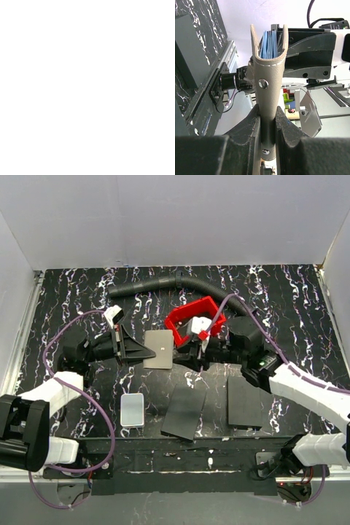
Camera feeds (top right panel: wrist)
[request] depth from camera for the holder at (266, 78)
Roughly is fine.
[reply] about 0.09 meters
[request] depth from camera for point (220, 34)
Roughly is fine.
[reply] about 0.67 meters
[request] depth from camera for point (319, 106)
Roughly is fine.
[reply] about 3.56 meters
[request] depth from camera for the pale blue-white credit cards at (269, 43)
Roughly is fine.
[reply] about 0.10 meters
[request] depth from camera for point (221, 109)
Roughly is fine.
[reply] about 0.59 meters
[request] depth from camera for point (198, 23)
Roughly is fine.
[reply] about 0.49 meters
